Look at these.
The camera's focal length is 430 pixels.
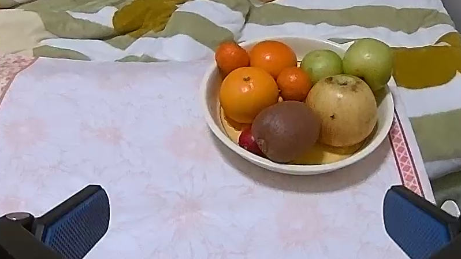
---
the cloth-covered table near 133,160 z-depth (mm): 417
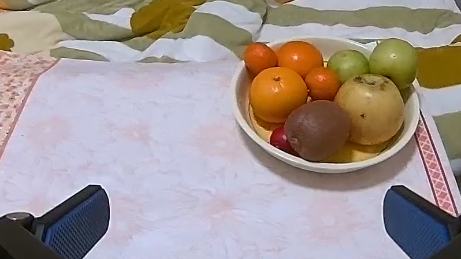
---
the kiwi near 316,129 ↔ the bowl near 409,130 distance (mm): 103
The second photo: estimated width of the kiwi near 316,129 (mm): 59
